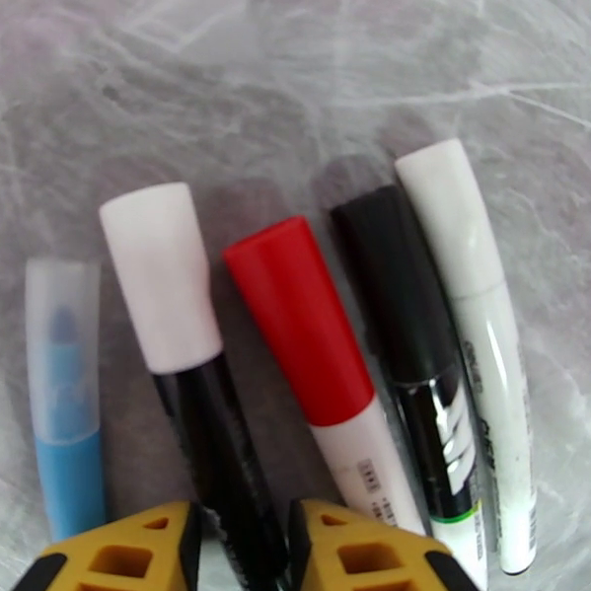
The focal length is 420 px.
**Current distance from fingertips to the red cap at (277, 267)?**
About 6 cm from the red cap at (277, 267).

